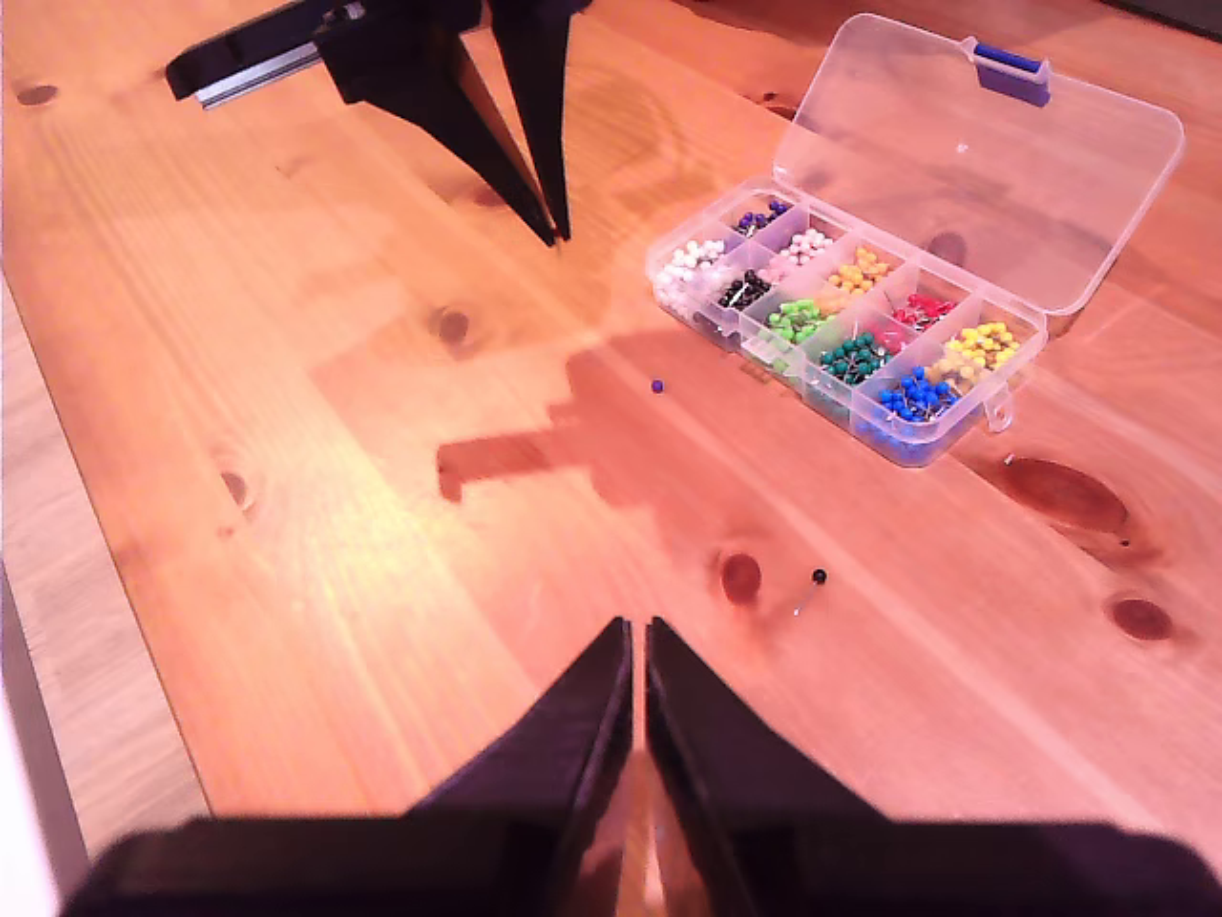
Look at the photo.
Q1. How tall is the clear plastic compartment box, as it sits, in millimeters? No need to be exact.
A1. 49

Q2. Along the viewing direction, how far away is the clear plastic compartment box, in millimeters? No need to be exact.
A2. 338

